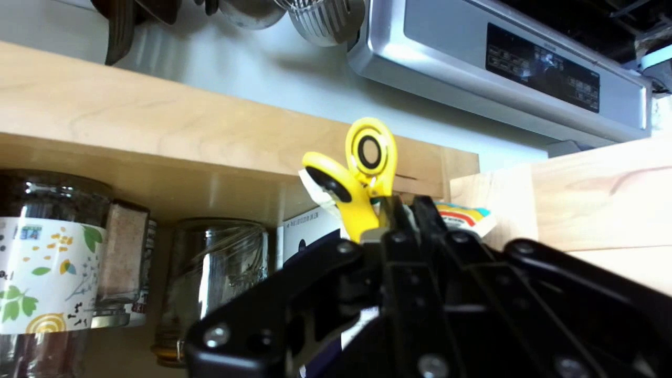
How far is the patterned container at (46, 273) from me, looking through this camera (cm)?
21.0 centimeters
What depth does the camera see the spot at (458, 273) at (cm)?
11.3 centimeters
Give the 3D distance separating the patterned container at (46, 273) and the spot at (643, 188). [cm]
31.9 centimeters
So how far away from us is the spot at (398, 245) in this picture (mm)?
123 millimeters
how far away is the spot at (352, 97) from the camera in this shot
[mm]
645 millimeters
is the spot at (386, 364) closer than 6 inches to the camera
yes
